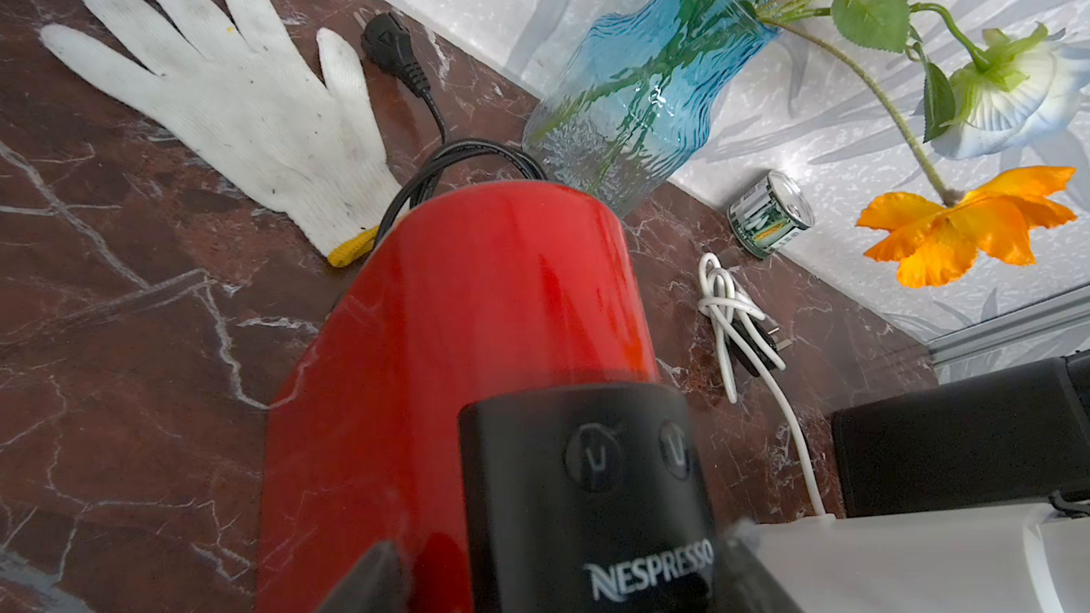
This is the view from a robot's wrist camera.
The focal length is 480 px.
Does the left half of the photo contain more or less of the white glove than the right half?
More.
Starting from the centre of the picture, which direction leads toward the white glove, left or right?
Left.
